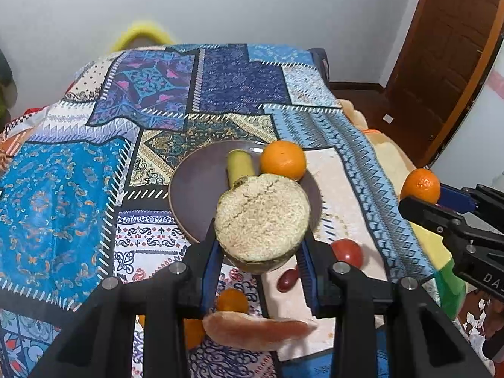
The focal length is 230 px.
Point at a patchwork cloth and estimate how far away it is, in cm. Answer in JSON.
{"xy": [76, 210], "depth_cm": 22.2}
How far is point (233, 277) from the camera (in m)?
0.23
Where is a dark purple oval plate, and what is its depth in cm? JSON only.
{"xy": [198, 182], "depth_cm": 29.3}
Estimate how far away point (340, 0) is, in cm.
122.9
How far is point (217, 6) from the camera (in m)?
1.04
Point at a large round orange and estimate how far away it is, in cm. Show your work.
Position in the image: (283, 159)
Endpoints: (261, 153), (306, 164)
Size in pixels = sqrt((306 - 261)**2 + (164 - 153)**2) = 46 px
Actual size ~ 6.0 cm
Distance from the camera = focal length * actual size / size in pixels = 230 * 6.0 / 46 = 30.0 cm
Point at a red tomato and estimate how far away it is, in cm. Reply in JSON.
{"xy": [346, 249], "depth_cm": 22.9}
